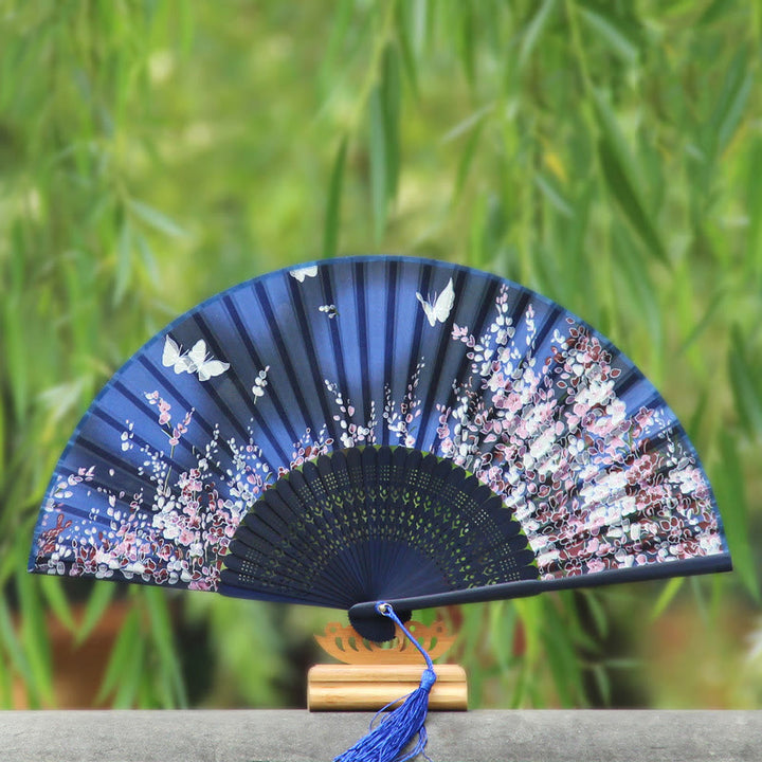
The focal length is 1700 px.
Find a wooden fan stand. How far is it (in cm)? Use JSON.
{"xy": [383, 670], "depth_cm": 97.2}
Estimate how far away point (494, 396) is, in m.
0.983
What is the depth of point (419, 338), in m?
0.977
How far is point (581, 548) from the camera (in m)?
0.973
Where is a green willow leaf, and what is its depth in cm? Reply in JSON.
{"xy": [735, 510], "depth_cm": 124.7}
